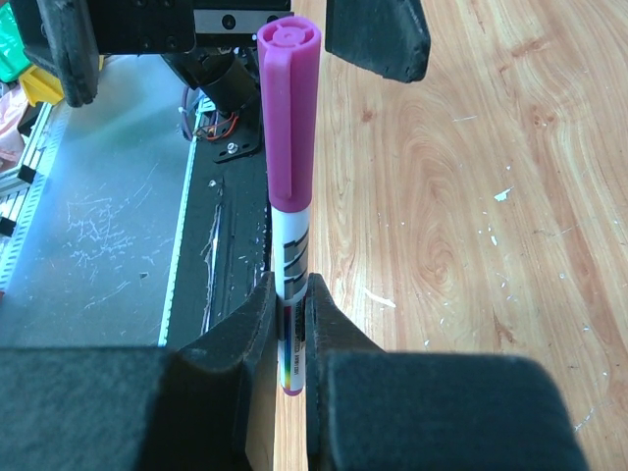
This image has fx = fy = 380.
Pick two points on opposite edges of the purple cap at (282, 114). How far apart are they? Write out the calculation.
Actual size ≈ 1.1 cm
Edge pixels: (263, 114), (315, 114)
Apparent size = 315 − 263 = 52 px
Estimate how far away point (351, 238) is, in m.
0.37
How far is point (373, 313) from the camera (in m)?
0.33
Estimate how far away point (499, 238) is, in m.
0.31
